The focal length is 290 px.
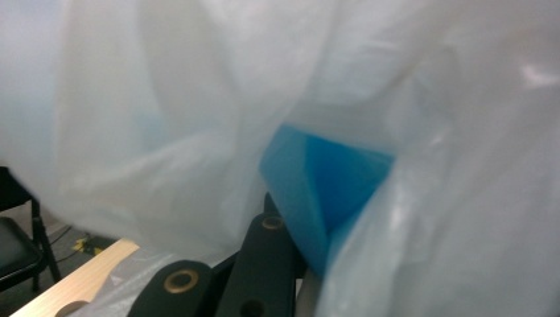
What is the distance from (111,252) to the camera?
61.8 centimetres

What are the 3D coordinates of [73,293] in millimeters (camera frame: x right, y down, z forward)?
(-377, 246, 518)

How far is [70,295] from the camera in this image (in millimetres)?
516

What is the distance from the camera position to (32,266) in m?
0.915

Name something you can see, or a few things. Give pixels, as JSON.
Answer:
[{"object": "bag", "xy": [165, 99]}]

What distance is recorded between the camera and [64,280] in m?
0.542

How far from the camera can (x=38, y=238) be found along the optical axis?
0.968m

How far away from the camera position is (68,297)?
20.06 inches

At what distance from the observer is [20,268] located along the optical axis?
2.903 ft

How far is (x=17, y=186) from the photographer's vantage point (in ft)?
2.643

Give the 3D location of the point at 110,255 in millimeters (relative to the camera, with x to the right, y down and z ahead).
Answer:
(-364, 207, 610)
